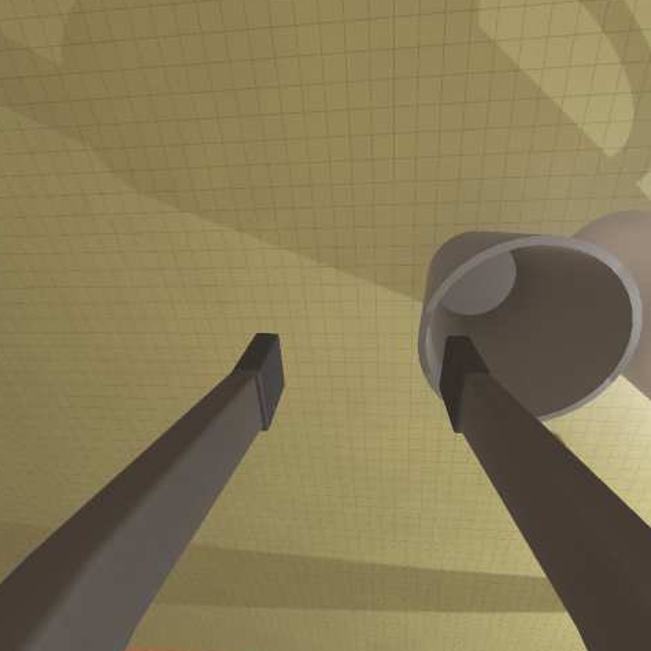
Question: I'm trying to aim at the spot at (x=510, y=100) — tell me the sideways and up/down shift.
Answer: 74 mm right and 95 mm up

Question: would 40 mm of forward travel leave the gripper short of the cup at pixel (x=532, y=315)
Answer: Yes

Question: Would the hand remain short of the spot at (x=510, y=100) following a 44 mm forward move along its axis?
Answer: Yes

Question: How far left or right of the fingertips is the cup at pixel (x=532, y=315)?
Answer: 90 mm right

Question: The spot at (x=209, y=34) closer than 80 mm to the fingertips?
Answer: No

